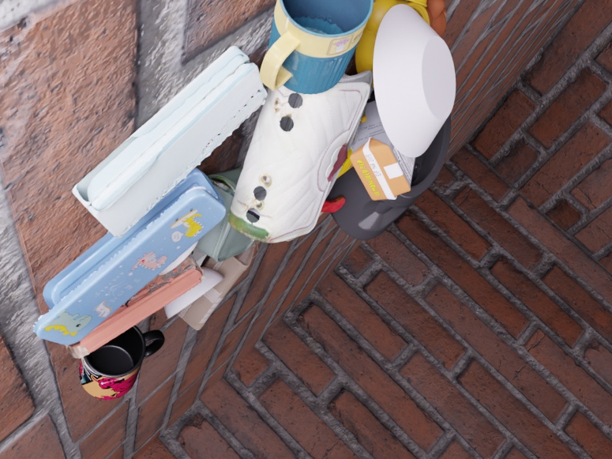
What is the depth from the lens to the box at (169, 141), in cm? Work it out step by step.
Edge pixels: (93, 215), (256, 65)
True size across the view ~ 20.1 cm
Apparent size = sqrt((256 - 93)**2 + (215 - 65)**2) = 222 px
Focal length ~ 720 px
Distance = focal length * true size / apparent size = 720 * 20.1 / 222 = 65.2 cm
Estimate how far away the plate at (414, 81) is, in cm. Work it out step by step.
Edge pixels: (410, 6), (410, 158)
True size across the view ~ 17.1 cm
Apparent size = 158 - 6 = 152 px
Distance = focal length * true size / apparent size = 720 * 17.1 / 152 = 81.0 cm
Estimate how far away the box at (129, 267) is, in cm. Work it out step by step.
Edge pixels: (36, 334), (214, 187)
True size across the view ~ 22.3 cm
Apparent size = sqrt((214 - 36)**2 + (334 - 187)**2) = 231 px
Distance = focal length * true size / apparent size = 720 * 22.3 / 231 = 69.5 cm
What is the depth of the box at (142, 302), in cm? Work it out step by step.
Edge pixels: (69, 353), (198, 265)
True size across the view ~ 19.0 cm
Apparent size = sqrt((198 - 69)**2 + (353 - 265)**2) = 156 px
Distance = focal length * true size / apparent size = 720 * 19.0 / 156 = 87.7 cm
